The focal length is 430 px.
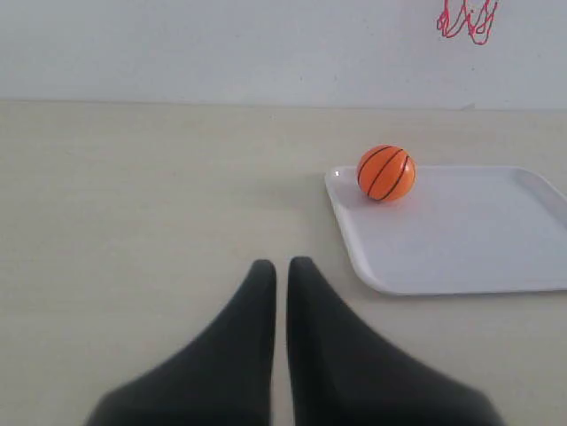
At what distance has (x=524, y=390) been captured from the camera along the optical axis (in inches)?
11.55

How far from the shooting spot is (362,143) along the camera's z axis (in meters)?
0.584

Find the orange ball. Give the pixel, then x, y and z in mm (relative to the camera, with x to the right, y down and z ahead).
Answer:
[386,173], at (104, -20, 433)

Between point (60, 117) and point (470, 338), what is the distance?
57.1 centimetres

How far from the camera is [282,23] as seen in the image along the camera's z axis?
1.962 ft

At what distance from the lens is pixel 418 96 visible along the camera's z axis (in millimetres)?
682

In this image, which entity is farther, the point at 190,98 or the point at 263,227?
the point at 190,98

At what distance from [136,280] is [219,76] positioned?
0.367 meters

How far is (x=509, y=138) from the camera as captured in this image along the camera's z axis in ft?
2.005

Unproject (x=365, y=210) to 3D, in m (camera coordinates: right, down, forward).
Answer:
(0.087, 0.018, 0.454)

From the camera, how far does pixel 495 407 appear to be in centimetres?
28.3

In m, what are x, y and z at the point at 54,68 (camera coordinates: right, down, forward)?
(-0.319, -0.174, 0.618)

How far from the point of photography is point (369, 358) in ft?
0.225

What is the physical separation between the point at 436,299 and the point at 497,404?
0.090 m

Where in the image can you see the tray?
[460, 239]

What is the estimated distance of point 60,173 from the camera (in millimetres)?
491

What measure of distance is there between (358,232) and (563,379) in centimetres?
19.3

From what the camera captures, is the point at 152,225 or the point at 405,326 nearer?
the point at 405,326

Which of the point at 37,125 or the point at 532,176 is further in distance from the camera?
the point at 37,125
